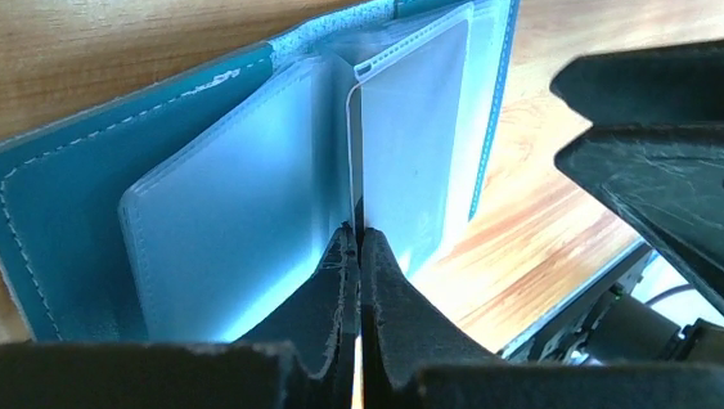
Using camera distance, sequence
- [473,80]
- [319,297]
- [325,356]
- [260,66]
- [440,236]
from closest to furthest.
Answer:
[325,356]
[319,297]
[260,66]
[473,80]
[440,236]

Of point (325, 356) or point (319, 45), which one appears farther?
point (319, 45)

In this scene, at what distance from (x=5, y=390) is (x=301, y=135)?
0.101m

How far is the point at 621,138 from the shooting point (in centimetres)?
12.4

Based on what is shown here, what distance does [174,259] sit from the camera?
0.116m

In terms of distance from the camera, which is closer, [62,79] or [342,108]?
[62,79]

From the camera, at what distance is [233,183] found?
120 millimetres

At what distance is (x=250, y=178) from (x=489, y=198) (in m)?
0.145

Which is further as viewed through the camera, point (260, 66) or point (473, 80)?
point (473, 80)

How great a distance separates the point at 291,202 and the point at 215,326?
34 mm

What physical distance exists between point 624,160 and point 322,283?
2.98 inches

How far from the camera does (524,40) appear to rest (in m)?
0.198

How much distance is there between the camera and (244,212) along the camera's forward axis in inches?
4.96

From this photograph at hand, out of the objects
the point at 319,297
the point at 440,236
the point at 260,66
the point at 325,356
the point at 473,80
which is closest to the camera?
the point at 325,356

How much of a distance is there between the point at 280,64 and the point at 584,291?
391 mm

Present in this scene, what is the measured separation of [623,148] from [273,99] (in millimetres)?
79

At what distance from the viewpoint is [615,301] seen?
461mm

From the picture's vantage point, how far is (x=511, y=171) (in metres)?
0.246

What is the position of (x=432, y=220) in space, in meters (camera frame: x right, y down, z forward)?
(0.023, 0.005, 0.185)

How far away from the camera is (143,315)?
118 millimetres

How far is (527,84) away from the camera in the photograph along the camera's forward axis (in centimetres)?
21.7

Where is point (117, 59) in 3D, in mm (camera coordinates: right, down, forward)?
(-45, -27, 101)

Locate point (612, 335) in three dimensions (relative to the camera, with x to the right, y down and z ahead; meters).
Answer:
(0.202, 0.105, 0.451)
